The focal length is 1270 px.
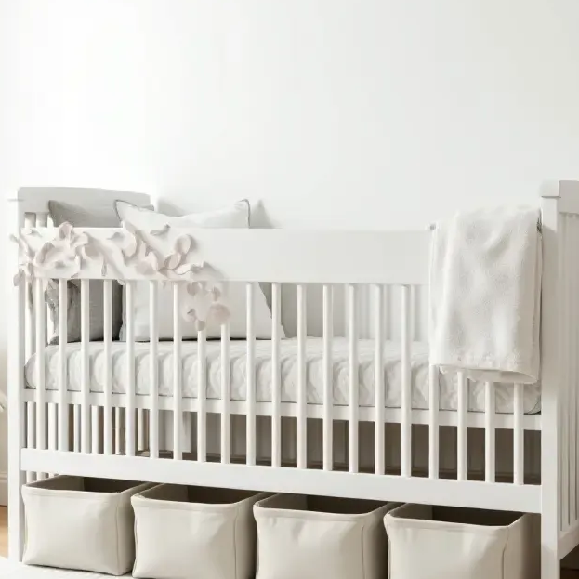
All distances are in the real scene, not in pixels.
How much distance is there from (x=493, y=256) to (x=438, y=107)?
0.77m

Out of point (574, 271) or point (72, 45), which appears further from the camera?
point (72, 45)

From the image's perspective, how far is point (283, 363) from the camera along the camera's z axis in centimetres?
278

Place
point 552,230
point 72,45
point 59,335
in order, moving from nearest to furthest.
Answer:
point 552,230 → point 59,335 → point 72,45

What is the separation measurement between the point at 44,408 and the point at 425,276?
3.36 feet

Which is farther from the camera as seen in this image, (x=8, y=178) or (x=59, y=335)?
(x=8, y=178)

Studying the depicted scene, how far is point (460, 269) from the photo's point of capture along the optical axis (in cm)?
253

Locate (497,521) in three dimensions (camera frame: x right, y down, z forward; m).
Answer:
(0.49, 0.55, 3.02)

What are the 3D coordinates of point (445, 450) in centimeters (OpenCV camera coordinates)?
(38, 40, 316)

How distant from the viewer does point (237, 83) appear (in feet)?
11.1

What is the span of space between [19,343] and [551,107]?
1393 millimetres

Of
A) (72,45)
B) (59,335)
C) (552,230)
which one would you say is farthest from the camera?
(72,45)

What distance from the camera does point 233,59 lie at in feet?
11.1

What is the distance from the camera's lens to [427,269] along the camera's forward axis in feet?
8.56

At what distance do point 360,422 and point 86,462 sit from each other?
67 centimetres

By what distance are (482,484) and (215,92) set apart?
4.46 ft

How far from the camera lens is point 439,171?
3.16 m

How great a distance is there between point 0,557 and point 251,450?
760 millimetres

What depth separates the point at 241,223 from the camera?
3.26m

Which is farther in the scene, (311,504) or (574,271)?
(311,504)

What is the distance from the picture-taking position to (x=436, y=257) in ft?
8.41

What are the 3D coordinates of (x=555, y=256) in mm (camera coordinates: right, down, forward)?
(521, -64, 2500)

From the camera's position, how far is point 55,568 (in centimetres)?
295
